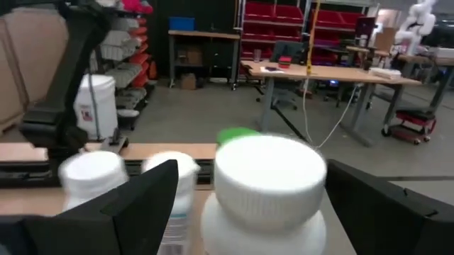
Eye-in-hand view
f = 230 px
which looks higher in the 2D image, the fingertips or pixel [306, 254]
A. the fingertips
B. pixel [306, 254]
A.
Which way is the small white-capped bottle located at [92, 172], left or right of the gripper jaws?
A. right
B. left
B.
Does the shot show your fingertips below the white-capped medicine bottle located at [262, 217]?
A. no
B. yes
A.
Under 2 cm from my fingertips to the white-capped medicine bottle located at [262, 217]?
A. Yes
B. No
B.
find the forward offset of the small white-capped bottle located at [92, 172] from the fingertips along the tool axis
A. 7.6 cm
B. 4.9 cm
B.
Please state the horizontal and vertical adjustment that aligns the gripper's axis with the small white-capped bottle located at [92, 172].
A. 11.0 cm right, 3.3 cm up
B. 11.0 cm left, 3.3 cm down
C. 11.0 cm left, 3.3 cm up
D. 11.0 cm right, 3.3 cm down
B.
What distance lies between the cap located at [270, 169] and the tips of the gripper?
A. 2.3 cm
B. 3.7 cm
A.
